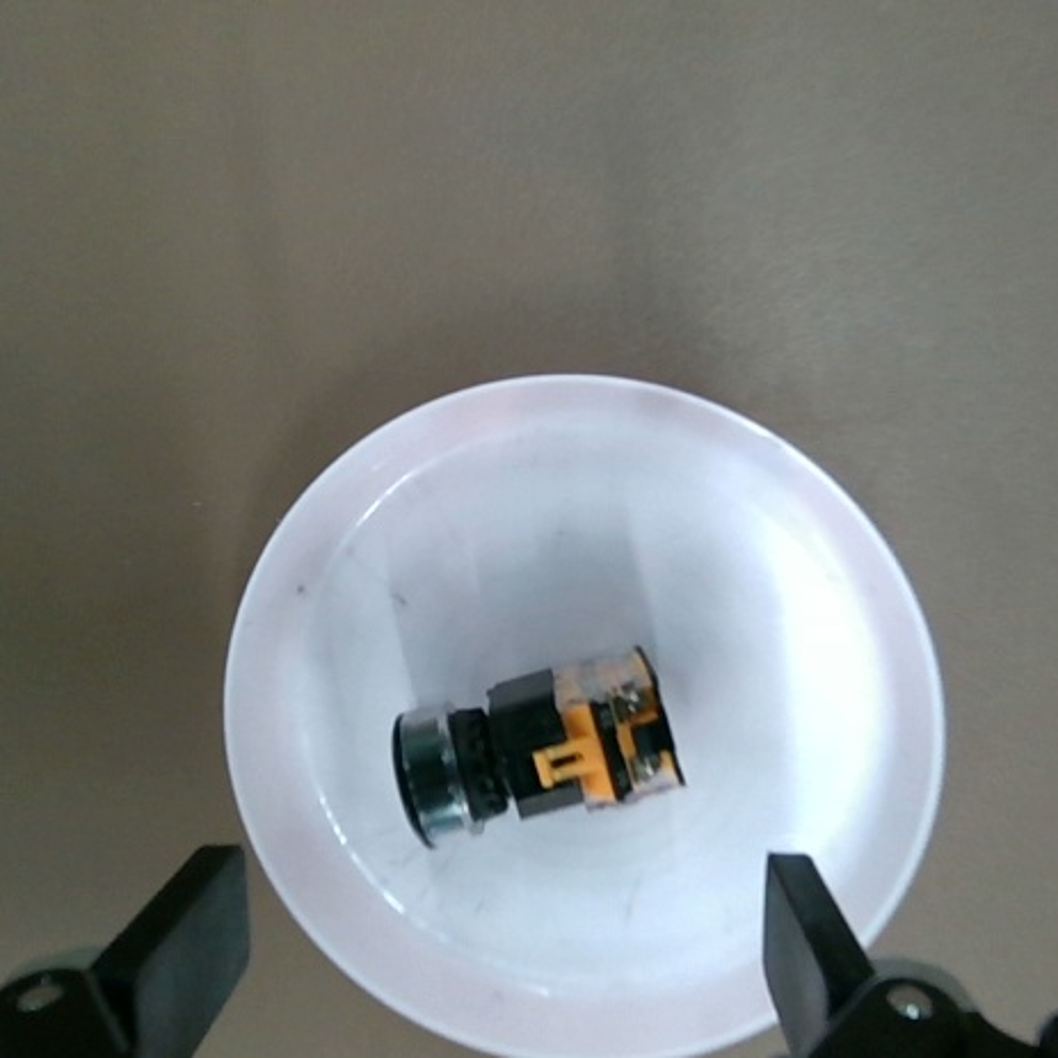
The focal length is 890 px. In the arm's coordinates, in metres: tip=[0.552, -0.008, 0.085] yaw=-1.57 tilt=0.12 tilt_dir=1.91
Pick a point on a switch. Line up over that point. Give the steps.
Switch: at (544, 752)
Going straight down, the gripper lands at: (548, 770)
Gap right in the image: about -0.001 m
Gap up in the image: about 0.005 m
Image right, in the arm's axes = (cos(yaw), sin(yaw)) = (cos(-1.57), sin(-1.57)) = (0.001, -1.000)
Image up, in the arm's axes = (-sin(yaw), cos(yaw)) = (1.000, 0.001)
Move = gap right * image right + gap up * image up = -0.001 * (0.001, -1.000) + 0.005 * (1.000, 0.001) = (0.005, 0.001) m
Target = tip + move = (0.552, -0.008) + (0.005, 0.001) = (0.557, -0.007) m
Distance to move = sqrt(0.005^2 + 0.001^2) = 0.005 m
Lined up to begin with (within 0.02 m)? 0.005 < 0.02, so yes
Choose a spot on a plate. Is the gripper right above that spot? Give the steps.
Plate: at (522, 460)
Going straight down, the gripper lands at: (548, 770)
Gap right in the image: about -0.010 m
Gap up in the image: about 0.072 m
Image right, in the arm's axes = (cos(yaw), sin(yaw)) = (cos(-1.57), sin(-1.57)) = (0.001, -1.000)
Image up, in the arm's axes = (-sin(yaw), cos(yaw)) = (1.000, 0.001)
Move = gap right * image right + gap up * image up = -0.010 * (0.001, -1.000) + 0.072 * (1.000, 0.001) = (0.072, 0.010) m
Target = tip + move = (0.552, -0.008) + (0.072, 0.010) = (0.624, 0.002) m
Distance to move = sqrt(0.072^2 + 0.010^2) = 0.073 m
Lined up (within 0.02 m)? 0.073 >= 0.02, so no
